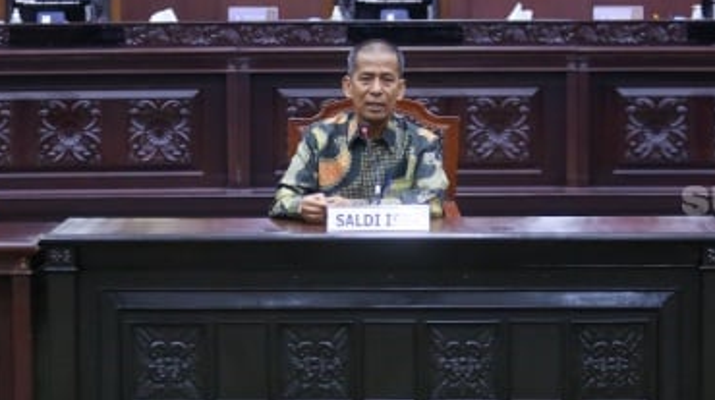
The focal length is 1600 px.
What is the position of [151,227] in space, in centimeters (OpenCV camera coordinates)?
(-53, 7, 416)

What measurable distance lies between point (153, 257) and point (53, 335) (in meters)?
0.31

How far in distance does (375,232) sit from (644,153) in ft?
10.8

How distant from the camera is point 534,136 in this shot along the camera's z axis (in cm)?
707

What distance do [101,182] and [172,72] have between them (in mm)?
584

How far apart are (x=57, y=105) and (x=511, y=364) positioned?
12.0ft

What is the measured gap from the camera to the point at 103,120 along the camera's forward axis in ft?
23.3

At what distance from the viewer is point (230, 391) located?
13.1 ft

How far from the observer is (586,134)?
6.99 m

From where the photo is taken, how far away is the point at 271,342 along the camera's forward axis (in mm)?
3993

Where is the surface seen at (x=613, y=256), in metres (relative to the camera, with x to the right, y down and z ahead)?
(0.64, 0.14, 3.99)

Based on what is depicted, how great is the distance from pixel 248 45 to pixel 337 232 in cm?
319

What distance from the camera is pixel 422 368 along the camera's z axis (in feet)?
13.1

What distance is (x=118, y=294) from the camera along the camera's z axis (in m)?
4.01

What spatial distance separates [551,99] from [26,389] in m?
3.65

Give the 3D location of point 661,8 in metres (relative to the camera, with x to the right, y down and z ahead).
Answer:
(2.00, -1.26, 10.53)

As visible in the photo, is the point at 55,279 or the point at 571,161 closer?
the point at 55,279

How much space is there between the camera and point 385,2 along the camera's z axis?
7.17m

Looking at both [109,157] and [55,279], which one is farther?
[109,157]

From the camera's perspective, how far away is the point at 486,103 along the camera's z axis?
7.05 m

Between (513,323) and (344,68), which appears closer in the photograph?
(513,323)
